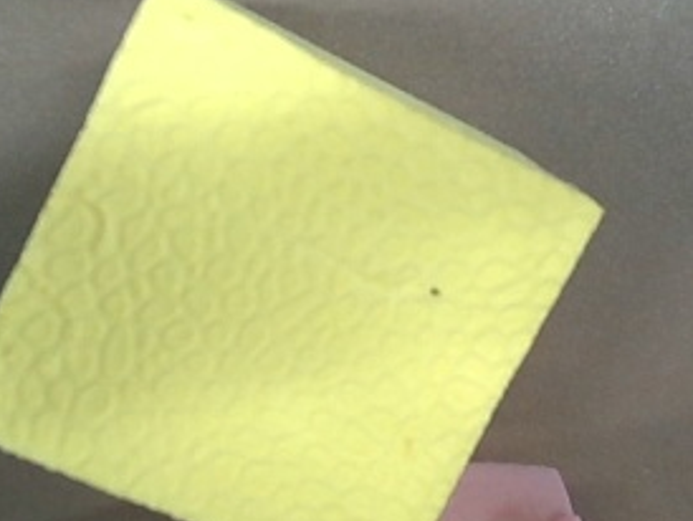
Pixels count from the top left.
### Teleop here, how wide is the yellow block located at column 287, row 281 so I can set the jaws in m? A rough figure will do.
~0.06m.

